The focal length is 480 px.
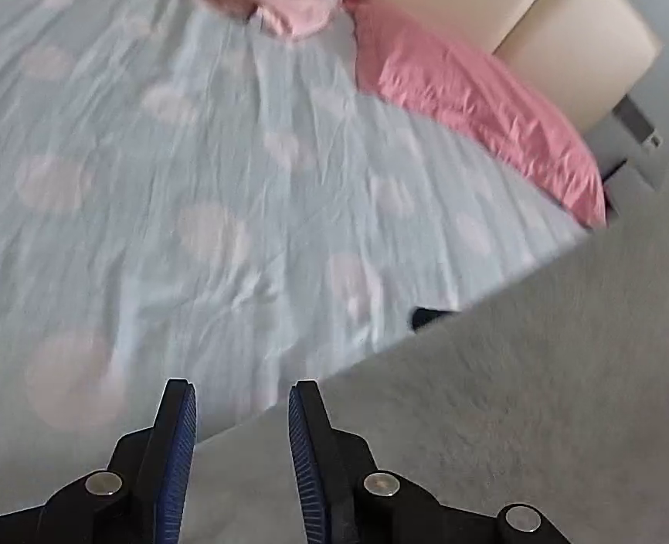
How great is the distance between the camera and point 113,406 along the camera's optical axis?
0.265 meters

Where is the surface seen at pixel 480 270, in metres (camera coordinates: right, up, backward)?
(0.199, 0.002, -0.626)

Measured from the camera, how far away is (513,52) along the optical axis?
1.195 metres

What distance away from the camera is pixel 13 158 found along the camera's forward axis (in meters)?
0.318

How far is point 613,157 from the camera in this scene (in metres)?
1.563

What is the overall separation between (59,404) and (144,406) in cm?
5.5

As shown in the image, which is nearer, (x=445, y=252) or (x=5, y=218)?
(x=5, y=218)

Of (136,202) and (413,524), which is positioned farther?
(136,202)

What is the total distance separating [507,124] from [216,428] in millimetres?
894

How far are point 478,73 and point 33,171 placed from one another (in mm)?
874

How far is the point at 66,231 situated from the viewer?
0.314 meters

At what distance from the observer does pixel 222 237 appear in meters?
0.400

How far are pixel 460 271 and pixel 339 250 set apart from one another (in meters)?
0.195

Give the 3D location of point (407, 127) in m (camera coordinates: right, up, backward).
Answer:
(0.130, 0.243, -0.778)

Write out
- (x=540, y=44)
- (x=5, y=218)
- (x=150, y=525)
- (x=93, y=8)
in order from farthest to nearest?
(x=540, y=44) > (x=93, y=8) > (x=5, y=218) > (x=150, y=525)

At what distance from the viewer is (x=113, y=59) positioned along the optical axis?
46.1 cm

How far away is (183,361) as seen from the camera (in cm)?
31.3

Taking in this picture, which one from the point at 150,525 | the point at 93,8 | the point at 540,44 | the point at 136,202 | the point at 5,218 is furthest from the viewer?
the point at 540,44

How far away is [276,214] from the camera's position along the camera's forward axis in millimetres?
458

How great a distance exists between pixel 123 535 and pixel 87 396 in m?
0.233

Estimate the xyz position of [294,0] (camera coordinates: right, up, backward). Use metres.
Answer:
(-0.053, 0.495, -0.768)

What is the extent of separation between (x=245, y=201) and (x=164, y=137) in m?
0.104

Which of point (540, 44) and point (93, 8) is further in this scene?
point (540, 44)
